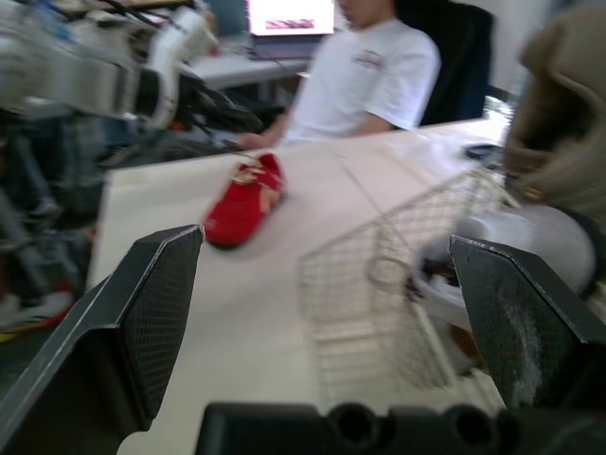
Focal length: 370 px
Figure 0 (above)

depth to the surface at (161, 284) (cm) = 7.3
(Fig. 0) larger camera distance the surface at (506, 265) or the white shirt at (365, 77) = white shirt at (365, 77)
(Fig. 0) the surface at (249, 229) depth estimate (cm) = 47.4
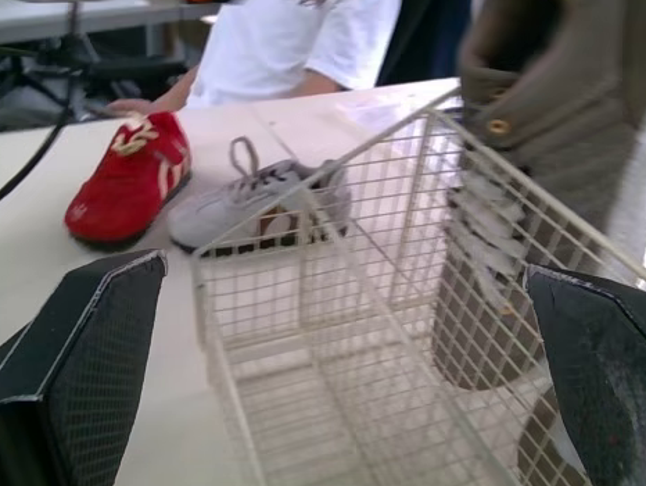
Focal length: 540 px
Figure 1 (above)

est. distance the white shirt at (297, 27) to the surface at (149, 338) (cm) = 92.6
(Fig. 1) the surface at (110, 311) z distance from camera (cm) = 7.4
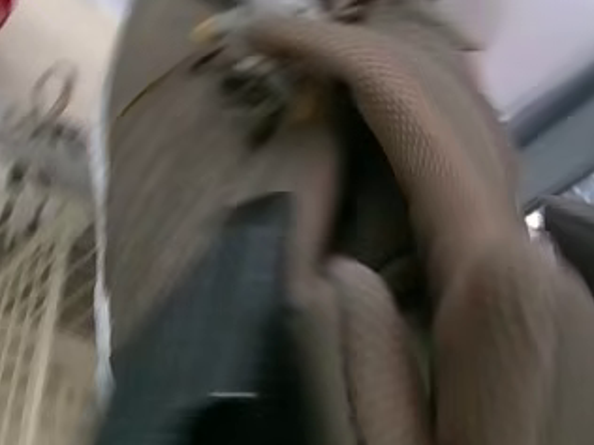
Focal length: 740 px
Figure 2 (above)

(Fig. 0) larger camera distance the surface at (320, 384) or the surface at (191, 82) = surface at (191, 82)
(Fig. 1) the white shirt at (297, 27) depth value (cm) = 93.4
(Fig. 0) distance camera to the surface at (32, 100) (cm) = 31.0
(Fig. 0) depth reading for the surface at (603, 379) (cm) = 6.2
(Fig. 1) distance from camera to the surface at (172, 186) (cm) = 51.6
